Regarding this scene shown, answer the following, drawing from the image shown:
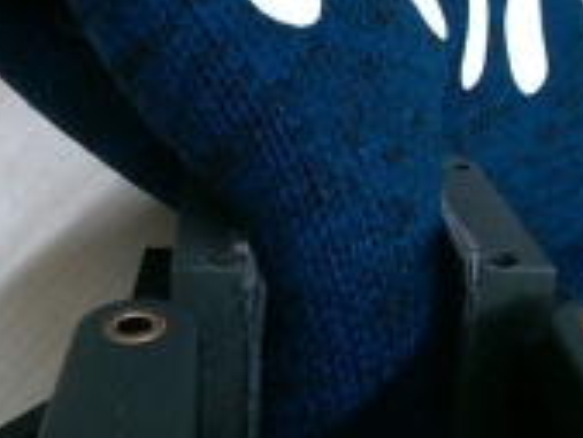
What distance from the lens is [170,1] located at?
7.7 centimetres

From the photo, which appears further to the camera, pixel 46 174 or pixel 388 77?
pixel 46 174

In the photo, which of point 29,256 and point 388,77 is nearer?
point 388,77

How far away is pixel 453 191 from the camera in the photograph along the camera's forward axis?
3.71 inches

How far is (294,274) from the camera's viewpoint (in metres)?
0.082

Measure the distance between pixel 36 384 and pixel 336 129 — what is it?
93 mm

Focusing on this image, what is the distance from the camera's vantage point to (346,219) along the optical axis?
8.2 cm

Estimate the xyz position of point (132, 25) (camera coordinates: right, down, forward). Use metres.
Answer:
(-0.017, -0.020, 0.077)

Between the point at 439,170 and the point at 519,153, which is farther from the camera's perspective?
the point at 519,153

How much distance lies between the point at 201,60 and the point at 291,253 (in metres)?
0.023

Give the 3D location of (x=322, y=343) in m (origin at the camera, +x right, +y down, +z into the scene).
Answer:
(0.003, 0.013, 0.083)

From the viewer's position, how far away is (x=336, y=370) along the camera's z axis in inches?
3.28

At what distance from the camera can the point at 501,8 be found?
0.136m

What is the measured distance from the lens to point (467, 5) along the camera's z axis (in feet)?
0.396

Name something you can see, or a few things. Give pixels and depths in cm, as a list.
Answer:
- blue knit (360, 56): 8.7 cm

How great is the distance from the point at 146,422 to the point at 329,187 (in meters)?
0.033

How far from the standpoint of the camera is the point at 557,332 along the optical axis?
7.3 centimetres

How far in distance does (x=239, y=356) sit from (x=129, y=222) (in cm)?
9.0
